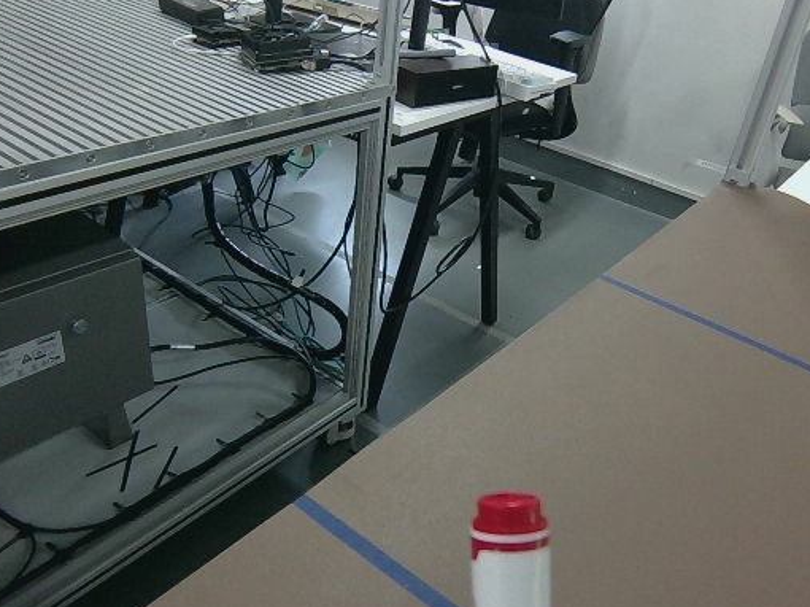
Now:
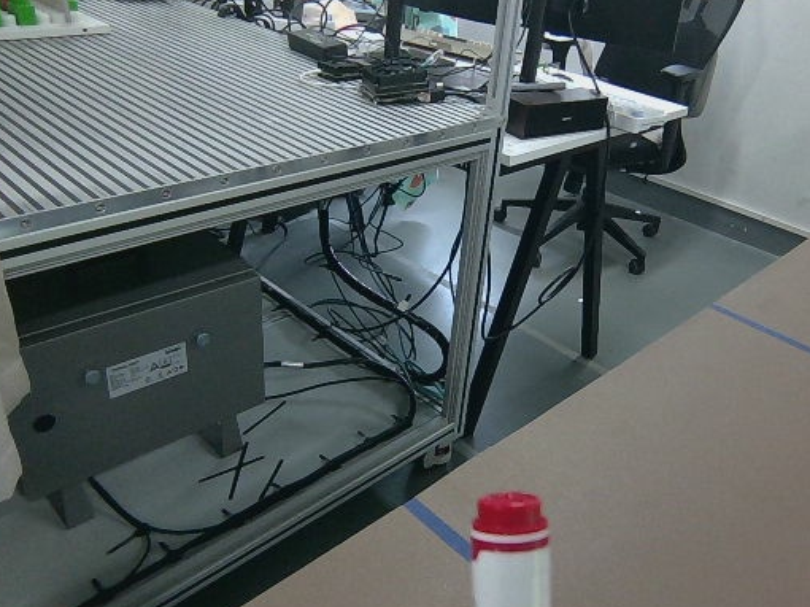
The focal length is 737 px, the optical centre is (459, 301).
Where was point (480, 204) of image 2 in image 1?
[372, 175]
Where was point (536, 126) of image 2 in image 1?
[426, 94]
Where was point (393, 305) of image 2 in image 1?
[286, 282]
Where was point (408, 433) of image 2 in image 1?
[309, 410]
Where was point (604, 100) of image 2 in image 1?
[494, 68]
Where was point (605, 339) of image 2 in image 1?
[505, 305]
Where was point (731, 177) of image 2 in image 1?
[620, 141]
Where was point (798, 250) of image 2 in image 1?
[683, 216]
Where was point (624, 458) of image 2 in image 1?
[521, 436]
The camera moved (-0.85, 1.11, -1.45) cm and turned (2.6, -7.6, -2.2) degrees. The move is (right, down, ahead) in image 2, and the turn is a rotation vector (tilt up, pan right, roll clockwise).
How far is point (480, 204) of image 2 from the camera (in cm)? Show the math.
In image 1: (372, 175)
Lens distortion: small
Corrected for the turn = (372, 175) rotated by (-2.6, 7.6, 2.2) degrees = (475, 209)
Disparity in x = 475 − 480 = -5 px, too small to triangulate
Depth ≈ 138.7 cm
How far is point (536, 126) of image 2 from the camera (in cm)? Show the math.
In image 1: (426, 94)
Lens distortion: small
Corrected for the turn = (426, 94) rotated by (-2.6, 7.6, 2.2) degrees = (531, 130)
Disparity in x = 531 − 536 = -5 px, too small to triangulate
Depth ≈ 144.9 cm
